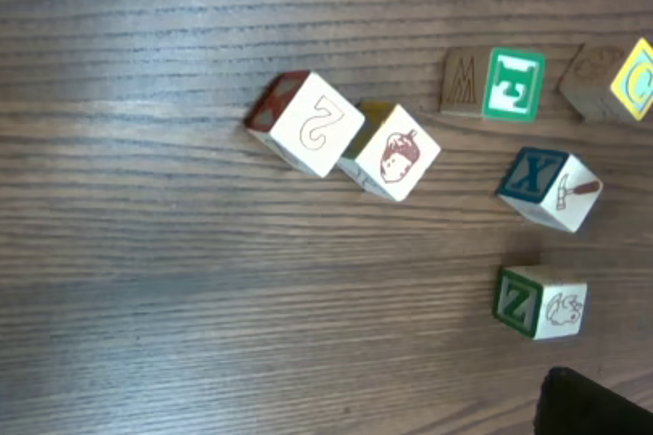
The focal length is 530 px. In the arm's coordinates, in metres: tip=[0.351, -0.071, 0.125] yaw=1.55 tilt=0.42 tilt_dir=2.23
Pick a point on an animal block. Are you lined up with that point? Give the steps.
Animal block: pixel (305, 121)
Spot straight below the gripper: (150, 228)
Error right in the image ≈ 0.055 m
Error up in the image ≈ 0.045 m
Image right, in the arm's axes = (cos(yaw), sin(yaw)) = (cos(1.55), sin(1.55)) = (0.021, 1.000)
Image up, in the arm's axes = (-sin(yaw), cos(yaw)) = (-1.000, 0.021)
Move = error right × image right + error up × image up = 0.055 × (0.021, 1.000) + 0.045 × (-1.000, 0.021) = (-0.044, 0.056) m
Goal = tip + move = (0.351, -0.071) + (-0.044, 0.056) = (0.307, -0.015) m
Distance to move = √((-0.044)² + 0.056²) = 0.071 m
Lined up (within 0.02 m)? 0.071 ≥ 0.02, so no
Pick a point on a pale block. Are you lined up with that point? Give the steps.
Pale block: pixel (552, 189)
Spot straight below the gripper: (150, 228)
Error right in the image ≈ 0.185 m
Error up in the image ≈ 0.014 m
Image right, in the arm's axes = (cos(yaw), sin(yaw)) = (cos(1.55), sin(1.55)) = (0.021, 1.000)
Image up, in the arm's axes = (-sin(yaw), cos(yaw)) = (-1.000, 0.021)
Move = error right × image right + error up × image up = 0.185 × (0.021, 1.000) + 0.014 × (-1.000, 0.021) = (-0.010, 0.185) m
Goal = tip + move = (0.351, -0.071) + (-0.010, 0.185) = (0.341, 0.114) m
Distance to move = √((-0.010)² + 0.185²) = 0.185 m
Lined up (within 0.02 m)? 0.185 ≥ 0.02, so no
